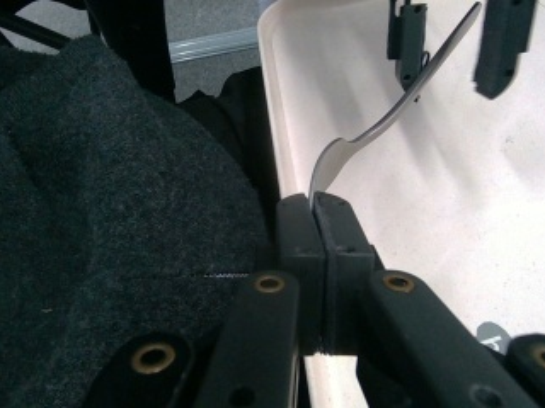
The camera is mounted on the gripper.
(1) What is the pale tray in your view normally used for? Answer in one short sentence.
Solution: A tray is normally used for holding or carrying things.
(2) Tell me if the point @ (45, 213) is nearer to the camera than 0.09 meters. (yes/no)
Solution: no
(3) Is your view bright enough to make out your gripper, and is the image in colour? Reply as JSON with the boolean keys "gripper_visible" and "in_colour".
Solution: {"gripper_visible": true, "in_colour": true}
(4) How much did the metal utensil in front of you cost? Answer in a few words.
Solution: Can't tell from the photo.
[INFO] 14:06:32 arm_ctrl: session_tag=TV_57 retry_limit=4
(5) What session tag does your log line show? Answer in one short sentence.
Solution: The session tag is TV_57.
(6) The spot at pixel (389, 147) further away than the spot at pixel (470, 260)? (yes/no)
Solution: yes
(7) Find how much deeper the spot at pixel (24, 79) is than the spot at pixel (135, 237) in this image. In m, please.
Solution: approximately 0.034 meters
